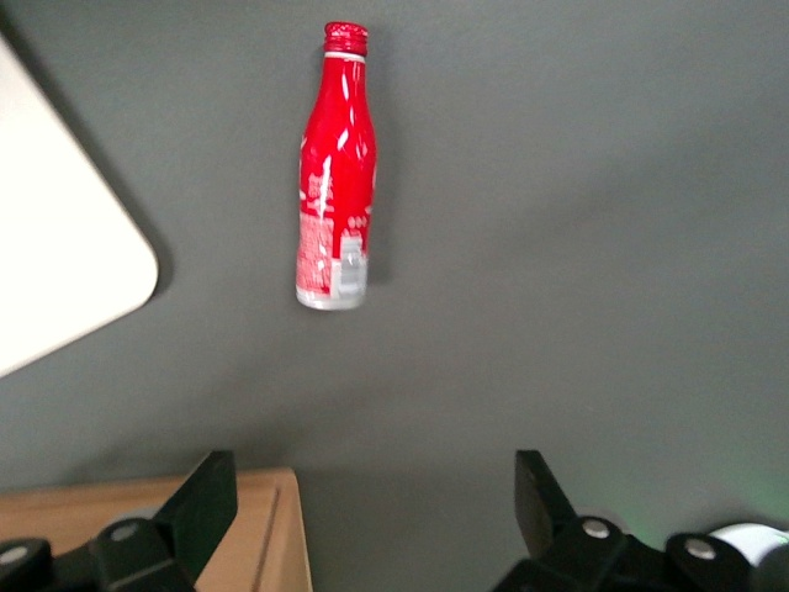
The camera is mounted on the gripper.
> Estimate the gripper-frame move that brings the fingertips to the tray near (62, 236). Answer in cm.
Left by 23.7 centimeters, up by 7.3 centimeters, forward by 19.7 centimeters
